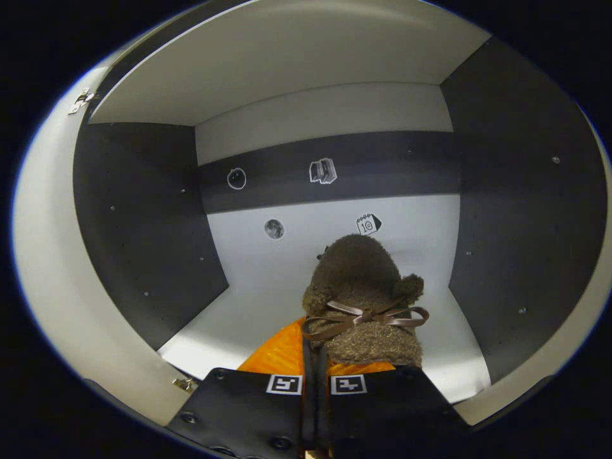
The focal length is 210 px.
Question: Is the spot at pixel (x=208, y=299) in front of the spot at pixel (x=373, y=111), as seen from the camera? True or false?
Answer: False

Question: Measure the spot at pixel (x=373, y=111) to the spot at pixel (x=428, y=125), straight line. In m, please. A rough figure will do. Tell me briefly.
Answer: I'd say 0.09 m.

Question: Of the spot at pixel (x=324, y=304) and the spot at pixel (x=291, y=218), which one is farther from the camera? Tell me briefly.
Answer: the spot at pixel (x=291, y=218)

